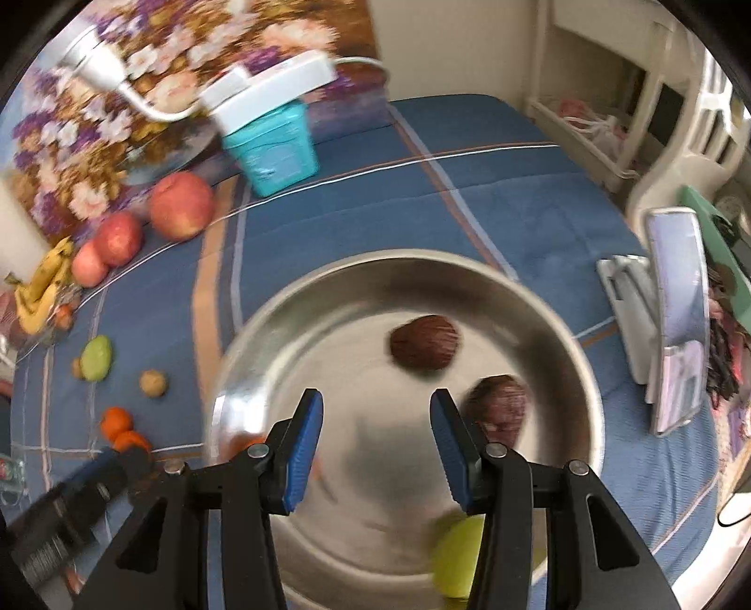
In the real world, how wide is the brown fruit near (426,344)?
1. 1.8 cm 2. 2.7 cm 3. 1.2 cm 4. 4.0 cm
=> 4. 4.0 cm
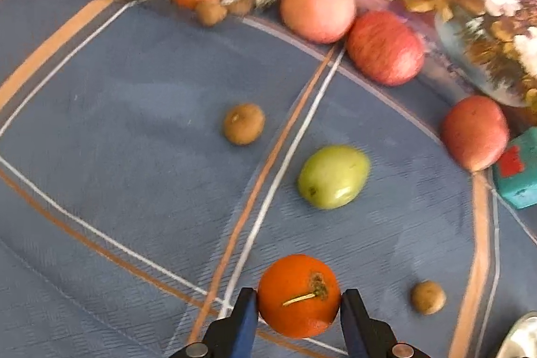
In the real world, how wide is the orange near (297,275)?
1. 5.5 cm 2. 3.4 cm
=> 2. 3.4 cm
